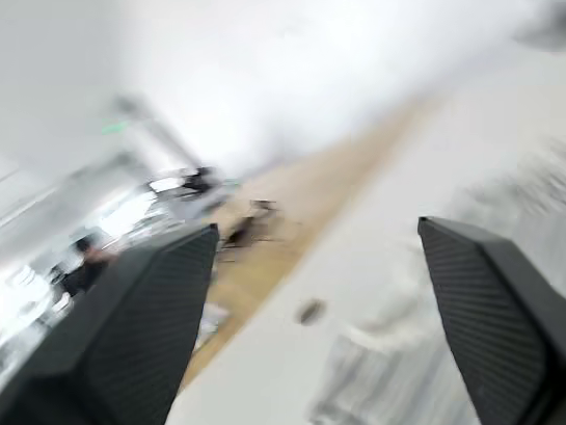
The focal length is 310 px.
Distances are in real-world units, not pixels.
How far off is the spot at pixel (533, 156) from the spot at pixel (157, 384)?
0.540 metres
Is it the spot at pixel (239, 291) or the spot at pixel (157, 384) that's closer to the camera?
The spot at pixel (157, 384)
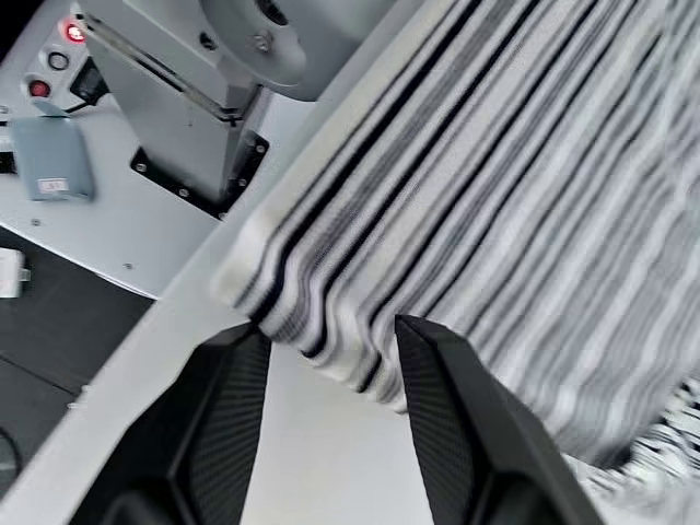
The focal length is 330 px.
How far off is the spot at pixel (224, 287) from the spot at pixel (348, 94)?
0.063 metres
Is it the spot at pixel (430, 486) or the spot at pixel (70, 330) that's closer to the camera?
The spot at pixel (430, 486)
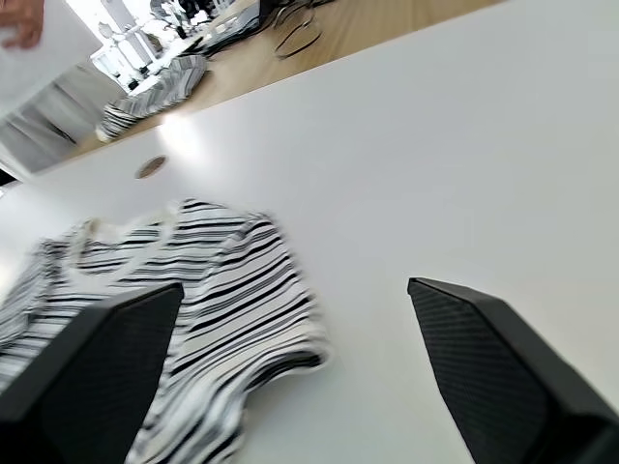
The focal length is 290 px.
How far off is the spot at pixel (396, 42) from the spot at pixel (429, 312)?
0.308 metres
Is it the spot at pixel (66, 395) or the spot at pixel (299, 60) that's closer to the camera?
The spot at pixel (66, 395)
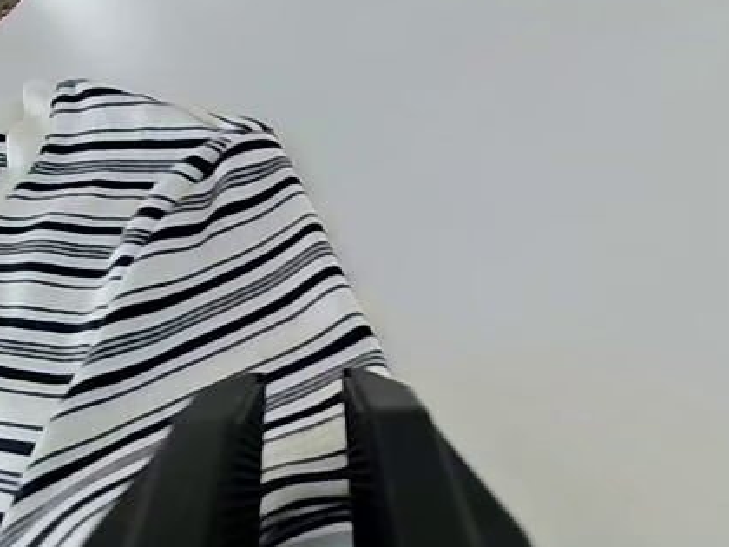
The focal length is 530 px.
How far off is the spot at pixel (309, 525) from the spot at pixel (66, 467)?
0.057 metres
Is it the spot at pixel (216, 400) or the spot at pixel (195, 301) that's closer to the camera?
The spot at pixel (216, 400)
